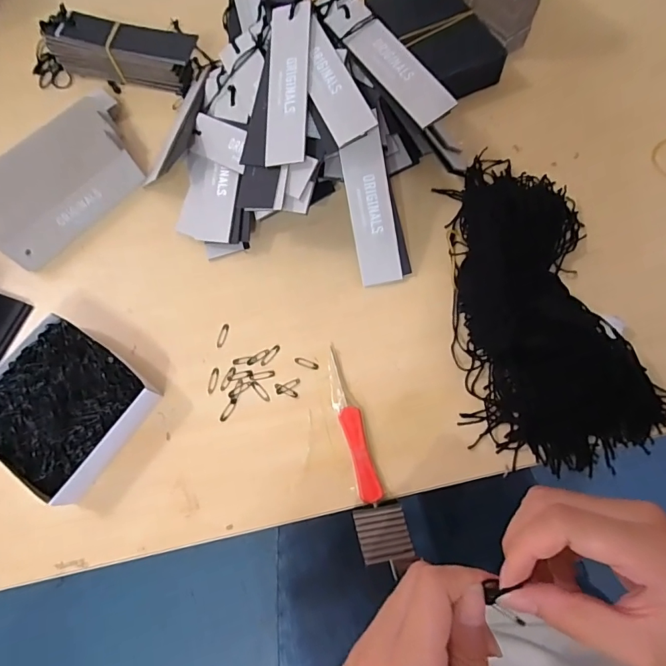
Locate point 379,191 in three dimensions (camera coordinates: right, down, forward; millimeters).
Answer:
(35, -108, 333)

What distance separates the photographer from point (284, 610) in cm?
46.1

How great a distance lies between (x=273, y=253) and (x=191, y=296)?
0.248 feet

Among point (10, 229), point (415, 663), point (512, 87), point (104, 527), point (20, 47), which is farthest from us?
point (20, 47)

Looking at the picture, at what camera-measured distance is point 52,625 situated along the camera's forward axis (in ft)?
2.925

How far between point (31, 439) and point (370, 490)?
23.6 cm

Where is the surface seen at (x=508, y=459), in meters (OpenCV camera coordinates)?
(0.120, 0.087, 0.300)

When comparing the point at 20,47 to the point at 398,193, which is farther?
the point at 20,47

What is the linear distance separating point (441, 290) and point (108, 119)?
0.336 m

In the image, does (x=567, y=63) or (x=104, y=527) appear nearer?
(x=104, y=527)

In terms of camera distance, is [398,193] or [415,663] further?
[398,193]

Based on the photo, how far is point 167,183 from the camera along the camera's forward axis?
39.8 cm

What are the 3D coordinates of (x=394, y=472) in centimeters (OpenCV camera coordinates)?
(4.3, 9.7, 30.4)

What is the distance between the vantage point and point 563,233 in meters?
0.345

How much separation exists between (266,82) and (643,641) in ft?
1.316

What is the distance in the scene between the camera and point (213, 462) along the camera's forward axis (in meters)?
0.315

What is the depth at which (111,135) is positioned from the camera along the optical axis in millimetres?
383

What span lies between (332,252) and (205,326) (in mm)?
118

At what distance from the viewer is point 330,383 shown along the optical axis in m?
0.328

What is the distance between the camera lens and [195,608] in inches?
36.17

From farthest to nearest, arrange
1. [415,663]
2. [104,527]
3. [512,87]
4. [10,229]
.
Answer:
[512,87], [10,229], [104,527], [415,663]

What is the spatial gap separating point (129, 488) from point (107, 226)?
0.224m

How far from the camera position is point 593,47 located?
42.8 centimetres
